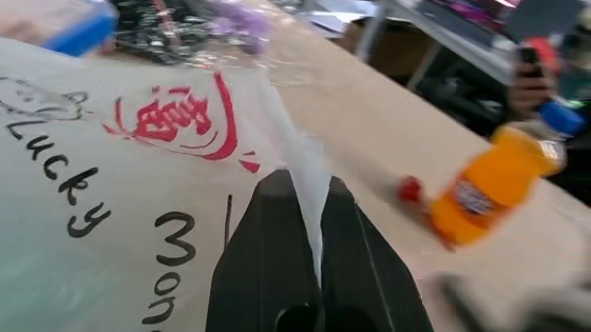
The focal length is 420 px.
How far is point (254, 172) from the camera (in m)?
0.113
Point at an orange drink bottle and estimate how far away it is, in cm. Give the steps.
Position in the image: (493, 184)
Edge pixels: (436, 231), (573, 111)
Span in pixels = √((573 − 436)² + (231 − 111)²) = 182 px
Physical span ≈ 15.6 cm
Depth = focal length × physical span / span in pixels = 420 × 15.6 / 182 = 36.0 cm
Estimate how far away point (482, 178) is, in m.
0.373
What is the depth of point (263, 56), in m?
0.563
